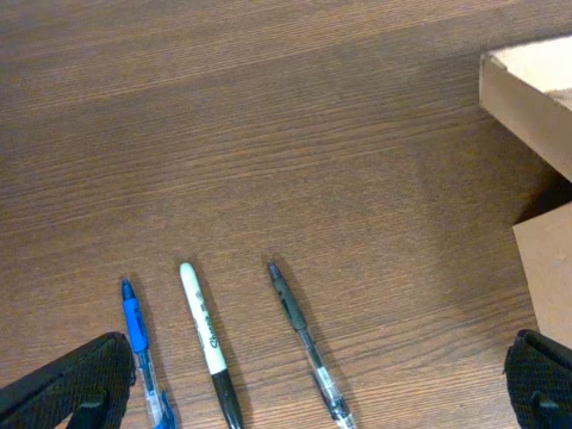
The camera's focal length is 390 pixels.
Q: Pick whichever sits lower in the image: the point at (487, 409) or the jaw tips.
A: the point at (487, 409)
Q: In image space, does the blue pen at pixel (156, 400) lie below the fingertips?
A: yes
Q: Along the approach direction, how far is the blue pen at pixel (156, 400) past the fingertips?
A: about 12.5 cm
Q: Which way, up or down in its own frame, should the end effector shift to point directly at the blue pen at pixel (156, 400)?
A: down
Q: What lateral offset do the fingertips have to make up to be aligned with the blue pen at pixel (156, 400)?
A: left 12.6 cm
